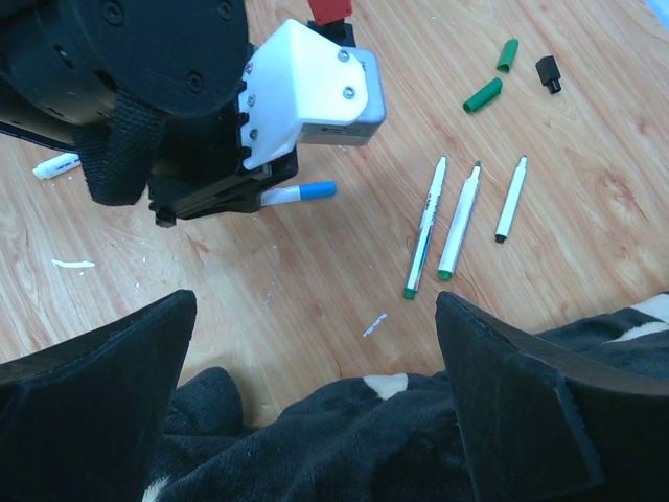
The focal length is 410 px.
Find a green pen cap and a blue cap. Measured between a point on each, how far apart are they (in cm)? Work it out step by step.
Green pen cap: pixel (491, 91), depth ≈ 36.8 cm
Blue cap: pixel (326, 188), depth ≈ 34.7 cm
Gap in the image plane ≈ 17.6 cm
Depth gap = 36.8 - 34.7 = 2.1 cm
Total distance = √(gap in the image plane² + depth gap²) = √(17.6² + 2.1²) = 17.7 cm
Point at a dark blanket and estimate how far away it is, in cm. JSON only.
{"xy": [370, 438], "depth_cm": 22.0}
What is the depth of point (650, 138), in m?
0.382
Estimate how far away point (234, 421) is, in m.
0.280
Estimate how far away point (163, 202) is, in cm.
24.0
